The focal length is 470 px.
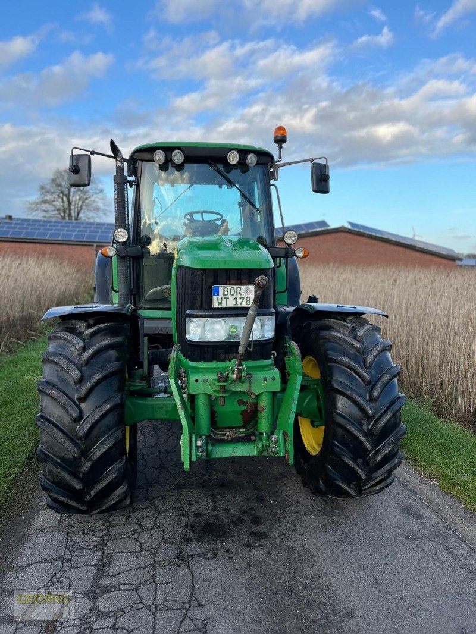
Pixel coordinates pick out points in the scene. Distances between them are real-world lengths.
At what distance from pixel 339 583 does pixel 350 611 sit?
197 millimetres

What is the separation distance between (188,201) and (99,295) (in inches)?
77.3

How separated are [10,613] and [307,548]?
1588 mm

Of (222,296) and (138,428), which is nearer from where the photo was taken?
(222,296)

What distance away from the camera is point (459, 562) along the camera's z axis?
8.74 ft

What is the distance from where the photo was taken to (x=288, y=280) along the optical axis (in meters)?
5.13

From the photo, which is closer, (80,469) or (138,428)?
(80,469)

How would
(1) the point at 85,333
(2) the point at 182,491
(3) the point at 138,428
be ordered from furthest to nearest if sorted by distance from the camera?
(3) the point at 138,428 → (2) the point at 182,491 → (1) the point at 85,333

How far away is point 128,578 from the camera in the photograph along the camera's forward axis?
248 cm

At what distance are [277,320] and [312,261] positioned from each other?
22.1 meters

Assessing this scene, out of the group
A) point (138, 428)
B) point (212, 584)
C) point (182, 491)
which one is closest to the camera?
point (212, 584)

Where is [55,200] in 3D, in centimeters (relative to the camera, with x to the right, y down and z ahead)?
(-1681, -1078, 4306)

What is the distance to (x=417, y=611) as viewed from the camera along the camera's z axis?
2.27 m

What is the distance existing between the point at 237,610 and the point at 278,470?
4.99 feet

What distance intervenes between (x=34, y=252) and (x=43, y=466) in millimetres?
24849

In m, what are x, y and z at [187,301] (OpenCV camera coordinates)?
(-0.31, -0.10, 2.86)

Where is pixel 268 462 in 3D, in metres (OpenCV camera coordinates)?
(0.25, 1.20, 3.87)

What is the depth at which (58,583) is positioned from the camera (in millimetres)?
2447

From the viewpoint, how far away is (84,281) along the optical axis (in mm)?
17406

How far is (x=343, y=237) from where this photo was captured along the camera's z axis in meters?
26.9

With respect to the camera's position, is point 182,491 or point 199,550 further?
point 182,491

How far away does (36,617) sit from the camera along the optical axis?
223 centimetres

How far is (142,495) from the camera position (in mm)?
3318
